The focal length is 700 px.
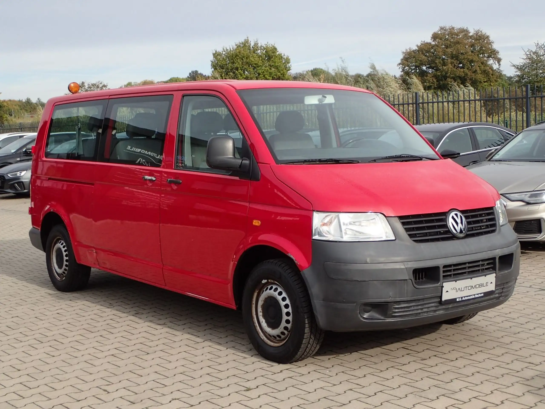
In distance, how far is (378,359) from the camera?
495 cm

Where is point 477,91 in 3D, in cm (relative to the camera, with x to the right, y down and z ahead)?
(667, -367, 2261)

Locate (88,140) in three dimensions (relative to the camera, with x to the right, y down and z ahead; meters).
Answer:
(-1.84, -0.64, 6.96)

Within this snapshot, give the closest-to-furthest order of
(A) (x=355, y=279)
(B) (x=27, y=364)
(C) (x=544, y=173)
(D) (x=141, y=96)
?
1. (A) (x=355, y=279)
2. (B) (x=27, y=364)
3. (D) (x=141, y=96)
4. (C) (x=544, y=173)

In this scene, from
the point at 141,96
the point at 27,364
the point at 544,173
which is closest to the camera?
the point at 27,364

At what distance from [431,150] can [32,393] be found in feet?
11.5

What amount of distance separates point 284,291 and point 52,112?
170 inches

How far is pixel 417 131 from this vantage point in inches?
235

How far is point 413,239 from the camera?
450cm

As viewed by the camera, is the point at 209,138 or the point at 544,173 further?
the point at 544,173

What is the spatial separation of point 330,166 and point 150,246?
1890mm

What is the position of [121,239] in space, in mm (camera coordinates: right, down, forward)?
(-1373, 317, 6344)

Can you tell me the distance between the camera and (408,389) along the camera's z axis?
4305 mm

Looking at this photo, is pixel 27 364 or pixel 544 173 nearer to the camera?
pixel 27 364

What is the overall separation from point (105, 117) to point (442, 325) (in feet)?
12.2

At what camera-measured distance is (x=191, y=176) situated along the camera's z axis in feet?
18.0

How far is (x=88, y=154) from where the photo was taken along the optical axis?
693 cm

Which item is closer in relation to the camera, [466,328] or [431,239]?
[431,239]

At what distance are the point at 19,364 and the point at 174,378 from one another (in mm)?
1309

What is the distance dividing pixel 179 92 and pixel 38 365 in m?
2.43

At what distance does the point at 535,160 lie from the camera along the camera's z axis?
367 inches

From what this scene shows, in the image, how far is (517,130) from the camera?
18.7 m

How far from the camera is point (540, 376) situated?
4.46m
